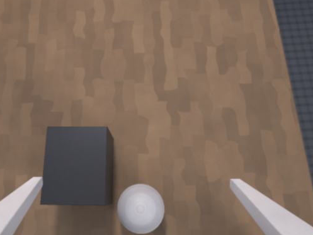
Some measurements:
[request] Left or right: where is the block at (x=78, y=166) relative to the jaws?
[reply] left
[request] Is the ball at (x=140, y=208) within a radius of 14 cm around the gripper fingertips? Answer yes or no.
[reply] yes
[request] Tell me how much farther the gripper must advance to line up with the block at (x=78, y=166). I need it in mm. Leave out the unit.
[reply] 85
